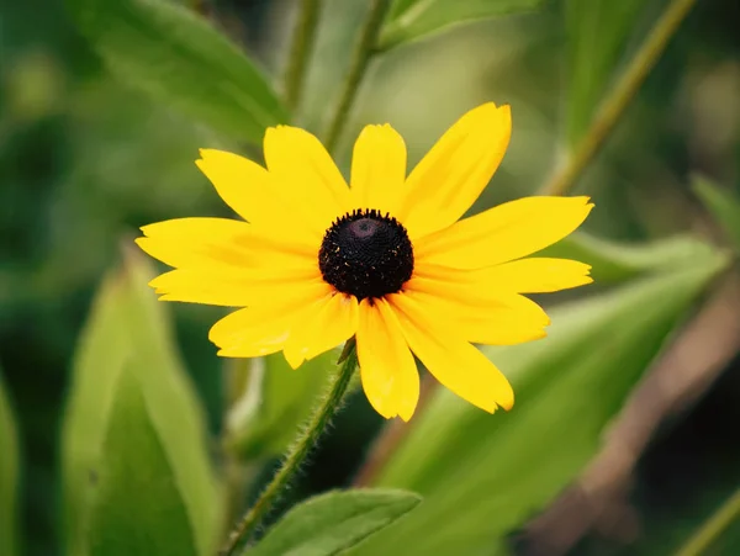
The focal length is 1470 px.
### Actual length of the yellow flower at x=374, y=259, please. [cm]
7.3 cm

### For a two-finger grasp, how wide is the flower disc florets? [cm]
1.5 cm

### What is the longest measurement of the curved petal at x=221, y=244? [cm]
2.9 cm

